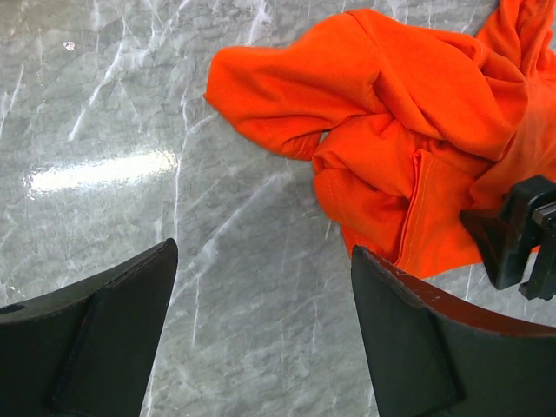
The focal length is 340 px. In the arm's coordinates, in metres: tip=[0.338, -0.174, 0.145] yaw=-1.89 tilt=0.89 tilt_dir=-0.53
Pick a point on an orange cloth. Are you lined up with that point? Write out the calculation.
Orange cloth: at (439, 117)
Going straight down, the gripper lands at: (229, 228)
Gap right in the image ≈ 0.152 m
Gap up in the image ≈ 0.088 m
Image right, in the arm's axes = (cos(yaw), sin(yaw)) = (cos(-1.89), sin(-1.89)) = (-0.314, -0.949)
Image up, in the arm's axes = (-sin(yaw), cos(yaw)) = (0.949, -0.314)
Move = gap right × image right + gap up × image up = 0.152 × (-0.314, -0.949) + 0.088 × (0.949, -0.314) = (0.036, -0.172) m
Goal = tip + move = (0.338, -0.174) + (0.036, -0.172) = (0.374, -0.346) m
Length of the move = √(0.036² + (-0.172)²) = 0.176 m
Lined up (within 0.02 m)? 0.176 ≥ 0.02, so no
